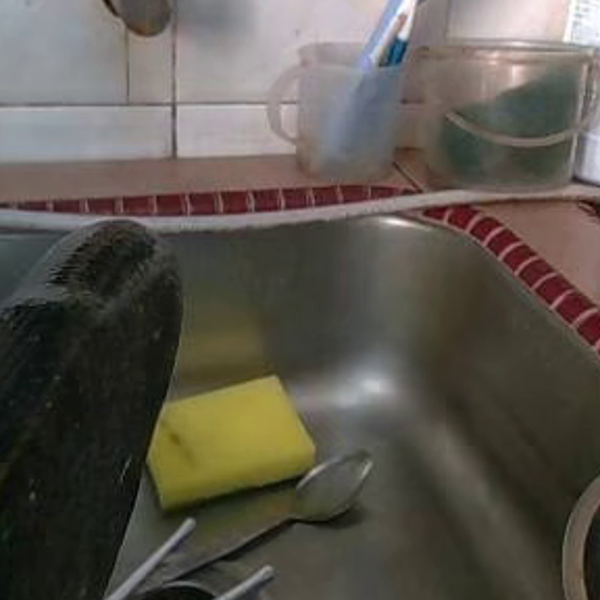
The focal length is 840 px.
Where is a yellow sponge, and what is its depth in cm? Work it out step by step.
Position in the image: (228, 440)
Endpoints: (214, 392), (240, 489)
Apparent size = √((240 − 214)² + (489 − 392)²) = 100 px
Real size ≈ 6.3 cm
Depth = focal length × real size / apparent size = 840 × 6.3 / 100 = 52.9 cm
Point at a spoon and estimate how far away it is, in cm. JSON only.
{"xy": [326, 494], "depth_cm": 49.3}
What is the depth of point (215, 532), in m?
0.47
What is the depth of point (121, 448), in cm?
8.2
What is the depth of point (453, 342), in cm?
52.3
